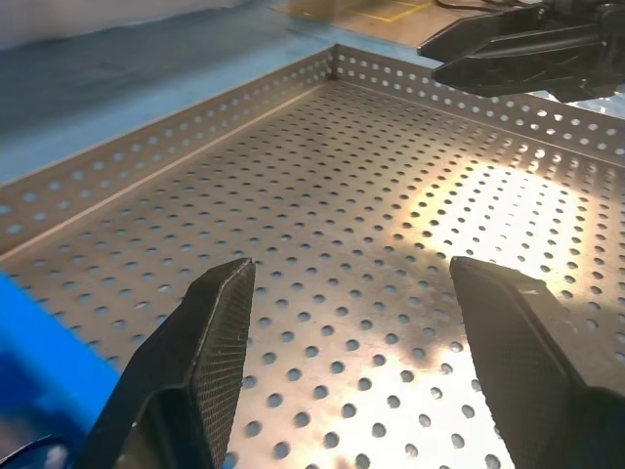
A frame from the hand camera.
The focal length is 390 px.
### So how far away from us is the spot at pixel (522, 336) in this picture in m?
0.070 m

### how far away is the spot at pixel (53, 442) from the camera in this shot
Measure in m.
0.122 m

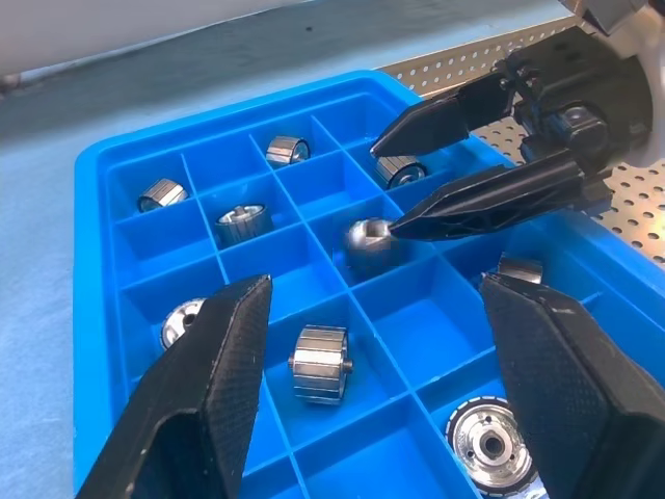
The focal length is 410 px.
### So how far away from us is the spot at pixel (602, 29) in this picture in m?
0.142 m

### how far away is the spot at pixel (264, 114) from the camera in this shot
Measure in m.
0.298 m

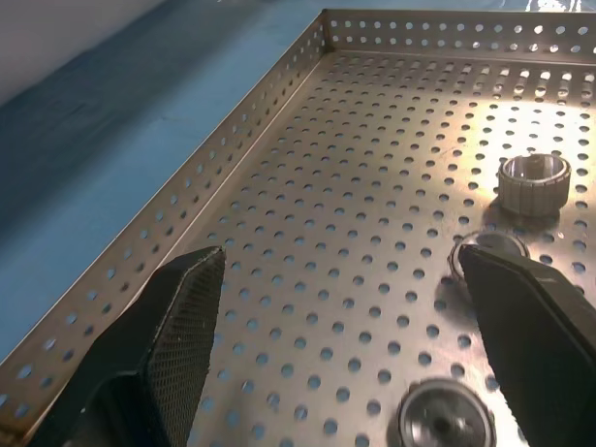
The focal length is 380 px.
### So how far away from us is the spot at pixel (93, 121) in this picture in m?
0.381 m

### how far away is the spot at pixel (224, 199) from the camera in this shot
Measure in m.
0.272 m

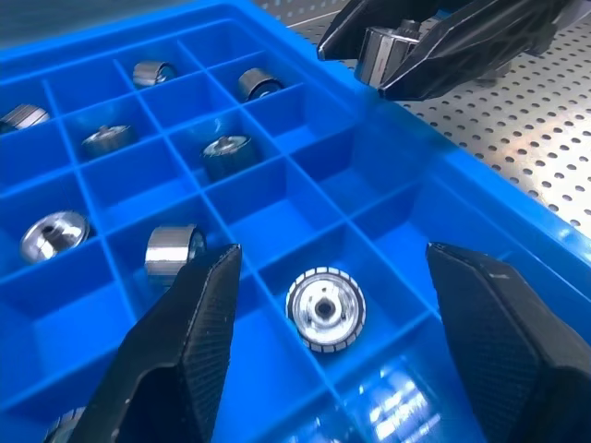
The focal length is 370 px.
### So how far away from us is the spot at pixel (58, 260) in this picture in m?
0.168 m

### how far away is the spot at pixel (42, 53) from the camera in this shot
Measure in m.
0.246 m

